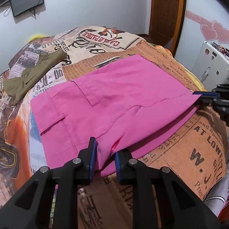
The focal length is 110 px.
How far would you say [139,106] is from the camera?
17.2cm

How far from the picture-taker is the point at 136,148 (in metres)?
0.120

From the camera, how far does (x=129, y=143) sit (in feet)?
0.351

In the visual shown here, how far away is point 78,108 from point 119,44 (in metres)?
0.425

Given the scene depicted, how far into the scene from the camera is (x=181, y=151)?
0.110m

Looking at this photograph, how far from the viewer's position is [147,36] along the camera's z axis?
6.208ft

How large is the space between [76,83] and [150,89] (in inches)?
5.96

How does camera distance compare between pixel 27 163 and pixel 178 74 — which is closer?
pixel 27 163

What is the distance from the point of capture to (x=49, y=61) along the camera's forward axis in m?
0.309

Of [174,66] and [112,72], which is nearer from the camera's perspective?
[112,72]

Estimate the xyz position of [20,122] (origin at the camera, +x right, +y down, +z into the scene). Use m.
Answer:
(-0.242, 0.022, 0.203)

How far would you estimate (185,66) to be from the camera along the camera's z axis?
1.099 meters

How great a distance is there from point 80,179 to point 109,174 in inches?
2.03

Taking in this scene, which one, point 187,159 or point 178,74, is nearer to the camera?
point 187,159

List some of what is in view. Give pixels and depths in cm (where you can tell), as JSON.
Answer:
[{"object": "newspaper-print cover", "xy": [183, 140], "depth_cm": 12.0}, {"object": "white case", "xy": [215, 63]}]

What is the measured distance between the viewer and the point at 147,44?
42.2 cm

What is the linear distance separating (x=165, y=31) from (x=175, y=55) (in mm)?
851

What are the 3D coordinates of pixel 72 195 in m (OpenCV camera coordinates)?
(-0.023, 0.046, 0.045)
